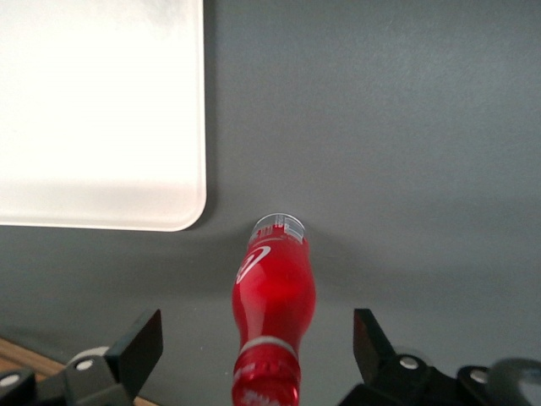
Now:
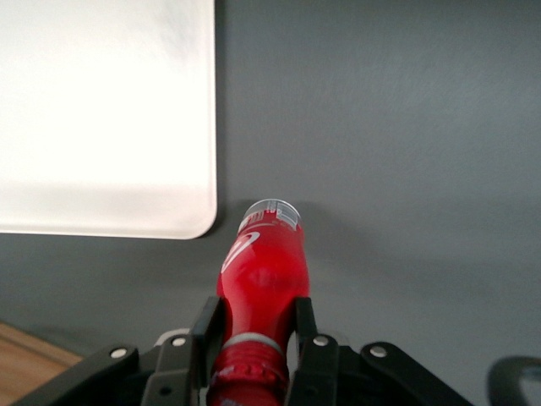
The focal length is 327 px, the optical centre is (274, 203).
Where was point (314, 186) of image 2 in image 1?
[316, 171]
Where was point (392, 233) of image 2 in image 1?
[405, 226]
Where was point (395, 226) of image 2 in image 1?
[408, 217]
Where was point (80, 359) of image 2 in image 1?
[57, 364]
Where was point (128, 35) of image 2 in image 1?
out of view
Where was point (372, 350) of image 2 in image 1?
on the gripper
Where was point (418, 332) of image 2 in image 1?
[434, 337]
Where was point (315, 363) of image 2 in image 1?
on the gripper
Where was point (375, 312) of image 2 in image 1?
[385, 314]
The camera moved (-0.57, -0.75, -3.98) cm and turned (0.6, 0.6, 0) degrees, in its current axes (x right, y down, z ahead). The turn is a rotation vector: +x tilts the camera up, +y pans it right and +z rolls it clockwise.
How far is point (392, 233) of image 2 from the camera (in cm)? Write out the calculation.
Same point in image 1: (405, 226)
Lens distortion: small
Without the rotation = (405, 226) rotated by (-0.6, -0.6, 0) degrees = (401, 229)
Parallax in x = 401 - 392 = 9 px, too small to triangulate
Depth ≈ 33.3 cm
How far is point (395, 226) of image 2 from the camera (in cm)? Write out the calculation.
Same point in image 1: (408, 217)
Lens distortion: small
Without the rotation = (408, 217) rotated by (-0.6, -0.6, 0) degrees = (404, 220)
Parallax in x = 404 - 395 = 9 px, too small to triangulate
Depth ≈ 33.2 cm
